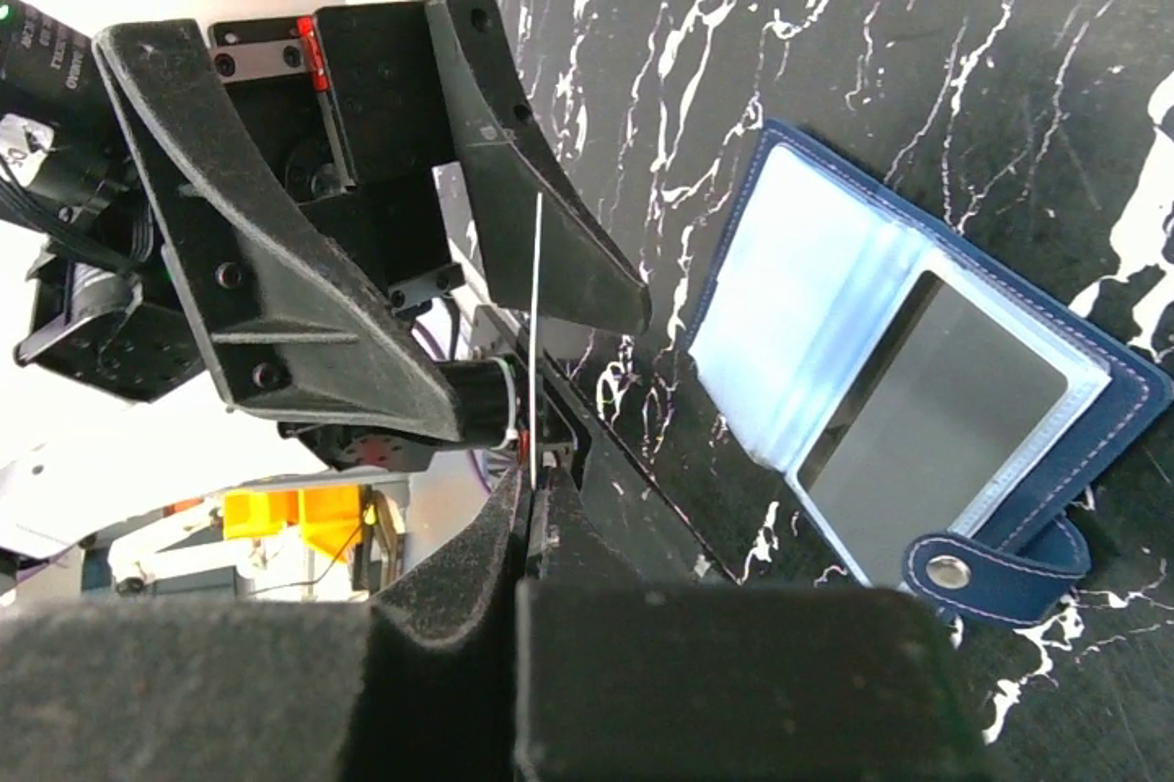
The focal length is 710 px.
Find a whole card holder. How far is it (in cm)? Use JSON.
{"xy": [938, 403], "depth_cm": 19.7}
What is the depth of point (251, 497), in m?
0.932
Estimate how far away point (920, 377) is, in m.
0.202
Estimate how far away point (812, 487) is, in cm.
24.1
